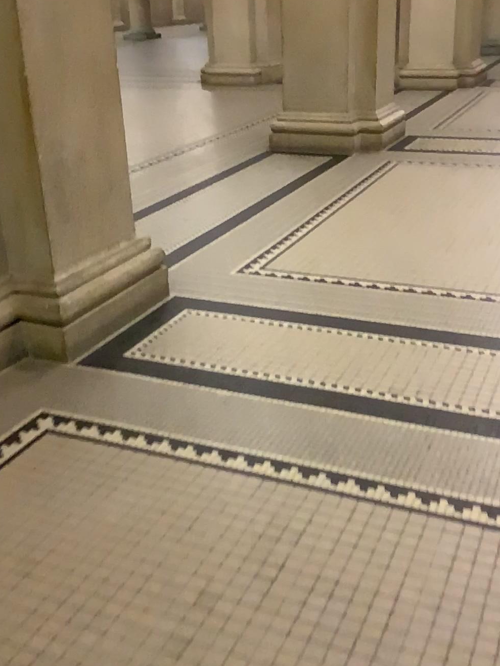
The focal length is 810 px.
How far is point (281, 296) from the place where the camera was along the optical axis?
11.4 ft

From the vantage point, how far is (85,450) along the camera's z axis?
2375 mm

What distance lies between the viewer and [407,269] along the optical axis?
3.71m

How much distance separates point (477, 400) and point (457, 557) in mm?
793

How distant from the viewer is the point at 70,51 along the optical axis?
2.77 metres

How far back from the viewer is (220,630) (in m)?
1.68

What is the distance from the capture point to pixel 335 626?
1678 millimetres

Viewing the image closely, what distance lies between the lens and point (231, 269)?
381cm

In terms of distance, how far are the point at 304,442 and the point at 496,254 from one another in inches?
76.6

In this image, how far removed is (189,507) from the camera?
2081 mm

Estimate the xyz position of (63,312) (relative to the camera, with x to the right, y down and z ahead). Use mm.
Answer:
(-655, -73, 2866)

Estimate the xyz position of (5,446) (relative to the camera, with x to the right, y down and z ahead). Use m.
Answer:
(-0.72, 0.33, 2.41)

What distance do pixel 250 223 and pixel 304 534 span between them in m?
2.75

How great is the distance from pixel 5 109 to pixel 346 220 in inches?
87.5

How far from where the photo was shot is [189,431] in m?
2.45

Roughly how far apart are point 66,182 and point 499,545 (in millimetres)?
1871

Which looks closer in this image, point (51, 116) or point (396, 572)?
point (396, 572)

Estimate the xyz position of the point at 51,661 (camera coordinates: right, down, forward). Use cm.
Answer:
(-39, 64, 163)

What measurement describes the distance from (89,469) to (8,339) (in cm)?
79
